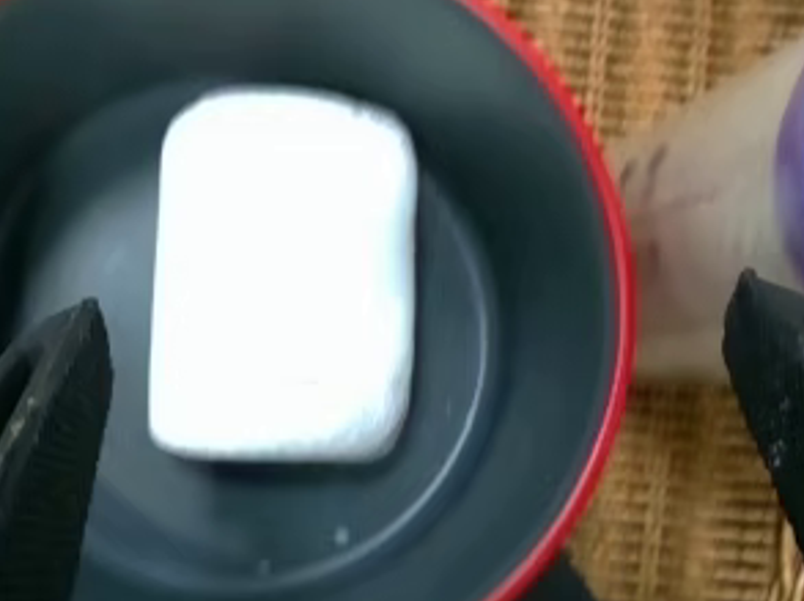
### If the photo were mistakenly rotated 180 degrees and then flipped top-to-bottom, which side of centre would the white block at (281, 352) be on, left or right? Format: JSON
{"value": "right"}

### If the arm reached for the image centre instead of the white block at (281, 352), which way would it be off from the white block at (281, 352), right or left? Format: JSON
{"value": "right"}

